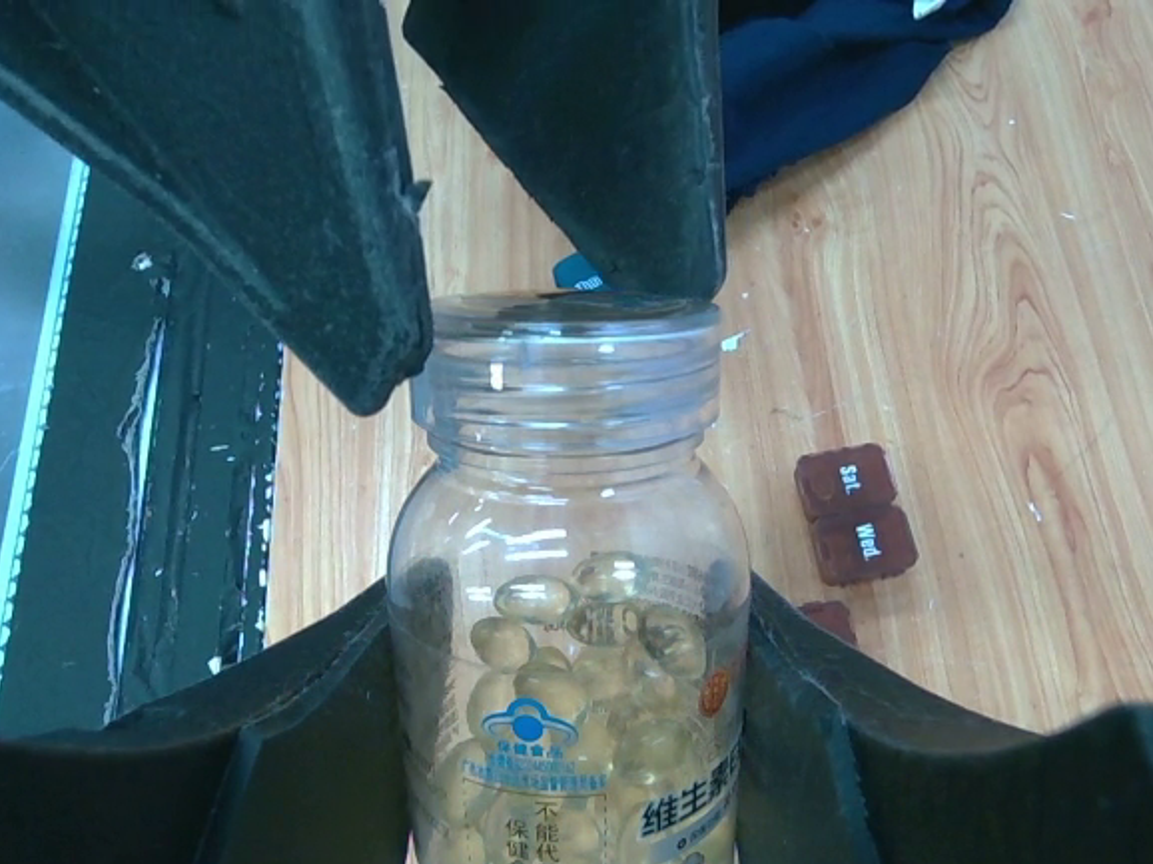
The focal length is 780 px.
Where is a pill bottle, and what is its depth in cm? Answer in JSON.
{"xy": [571, 573], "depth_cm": 8.6}
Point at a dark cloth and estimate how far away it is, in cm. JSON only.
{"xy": [814, 70], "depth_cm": 38.2}
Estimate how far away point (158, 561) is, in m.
0.359
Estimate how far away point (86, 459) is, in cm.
37.6
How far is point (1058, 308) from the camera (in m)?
0.382
